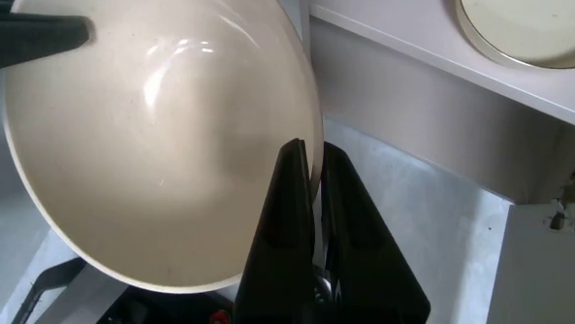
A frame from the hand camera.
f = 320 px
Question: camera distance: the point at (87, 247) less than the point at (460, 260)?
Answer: yes

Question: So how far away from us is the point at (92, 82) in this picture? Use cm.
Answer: The point at (92, 82) sits 18.0 cm from the camera.

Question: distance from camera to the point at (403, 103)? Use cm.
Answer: The z-distance from the camera to the point at (403, 103) is 55.7 cm.

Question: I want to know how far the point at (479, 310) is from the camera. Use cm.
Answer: Relative to the camera, the point at (479, 310) sits at a depth of 62.1 cm.

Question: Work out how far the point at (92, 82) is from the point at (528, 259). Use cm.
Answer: The point at (92, 82) and the point at (528, 259) are 58.6 cm apart.

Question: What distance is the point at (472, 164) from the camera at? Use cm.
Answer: The depth of the point at (472, 164) is 53.1 cm.

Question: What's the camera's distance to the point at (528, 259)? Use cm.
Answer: Relative to the camera, the point at (528, 259) sits at a depth of 47.0 cm.

